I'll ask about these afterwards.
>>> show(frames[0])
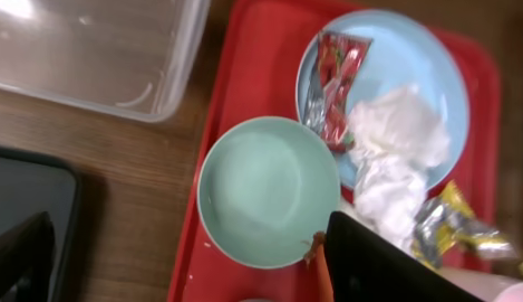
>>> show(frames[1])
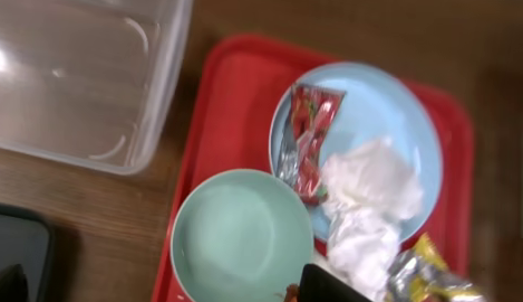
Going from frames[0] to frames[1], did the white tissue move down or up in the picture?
down
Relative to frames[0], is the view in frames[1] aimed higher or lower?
higher
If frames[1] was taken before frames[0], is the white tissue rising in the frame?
yes
